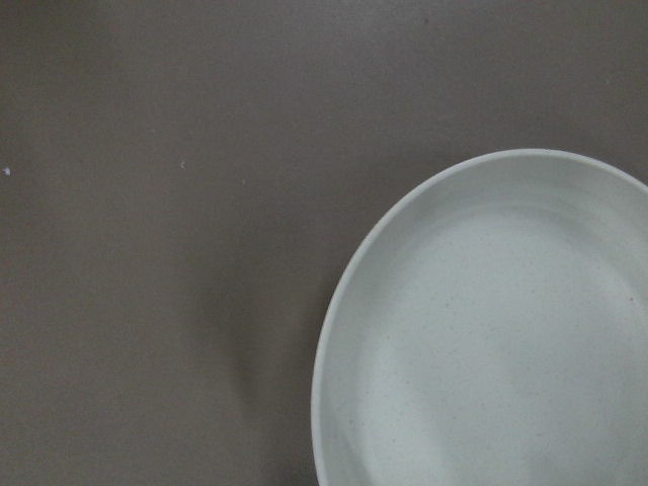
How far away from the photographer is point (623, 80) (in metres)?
0.23

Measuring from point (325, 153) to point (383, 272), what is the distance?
0.05 m

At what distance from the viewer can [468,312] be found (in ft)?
0.65

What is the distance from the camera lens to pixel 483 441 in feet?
0.63

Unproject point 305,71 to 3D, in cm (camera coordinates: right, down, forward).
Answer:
(-0.8, -7.1, 19.3)

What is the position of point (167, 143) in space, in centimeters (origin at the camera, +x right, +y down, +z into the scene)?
(-5.9, -3.9, 17.7)

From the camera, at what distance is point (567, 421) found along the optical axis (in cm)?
20.3

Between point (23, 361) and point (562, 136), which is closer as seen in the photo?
point (23, 361)

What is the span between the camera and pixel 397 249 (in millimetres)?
190

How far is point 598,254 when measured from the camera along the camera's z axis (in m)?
0.21

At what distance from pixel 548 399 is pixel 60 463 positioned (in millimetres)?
191

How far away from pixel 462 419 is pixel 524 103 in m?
0.14

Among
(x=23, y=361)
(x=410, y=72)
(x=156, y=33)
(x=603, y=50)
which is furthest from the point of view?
(x=603, y=50)

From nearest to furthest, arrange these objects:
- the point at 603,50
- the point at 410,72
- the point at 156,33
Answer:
the point at 156,33
the point at 410,72
the point at 603,50

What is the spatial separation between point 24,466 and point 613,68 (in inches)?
11.74

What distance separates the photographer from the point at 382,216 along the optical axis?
0.642ft

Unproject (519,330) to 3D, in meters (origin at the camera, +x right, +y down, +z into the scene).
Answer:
(0.084, 0.037, 0.203)

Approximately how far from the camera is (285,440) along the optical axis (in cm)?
17.5

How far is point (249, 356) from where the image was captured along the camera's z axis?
17.6 centimetres

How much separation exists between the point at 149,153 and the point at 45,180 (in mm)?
37

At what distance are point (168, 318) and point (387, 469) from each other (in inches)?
4.00

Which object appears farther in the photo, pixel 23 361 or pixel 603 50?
pixel 603 50
